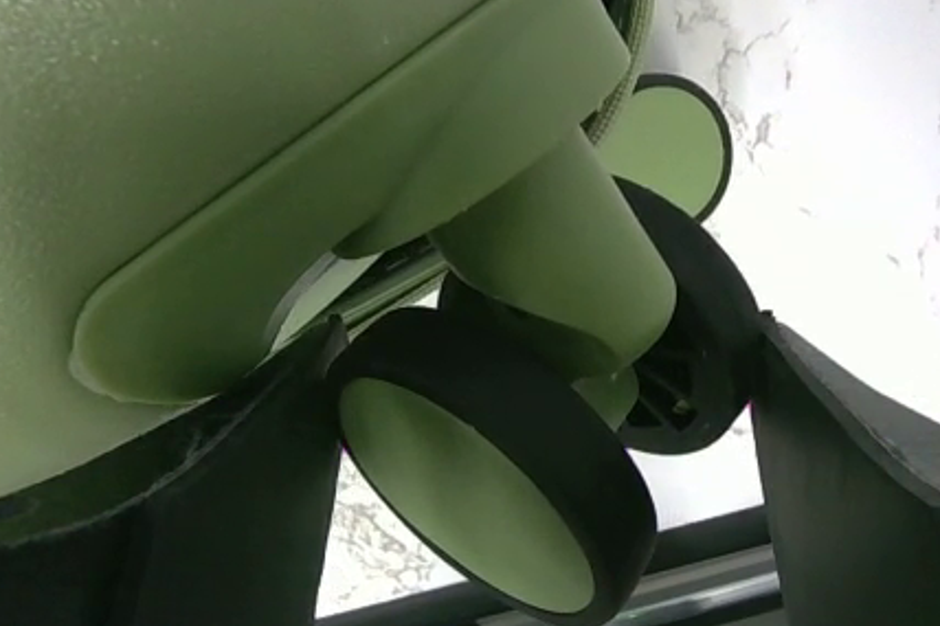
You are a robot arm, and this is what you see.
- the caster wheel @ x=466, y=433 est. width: 51 mm
